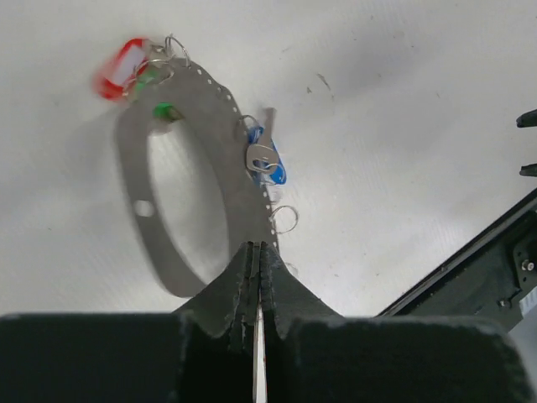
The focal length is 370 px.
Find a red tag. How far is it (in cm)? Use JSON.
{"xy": [114, 75], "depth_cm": 24.3}
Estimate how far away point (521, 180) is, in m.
0.415
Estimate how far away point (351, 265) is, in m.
0.348
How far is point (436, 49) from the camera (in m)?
0.336
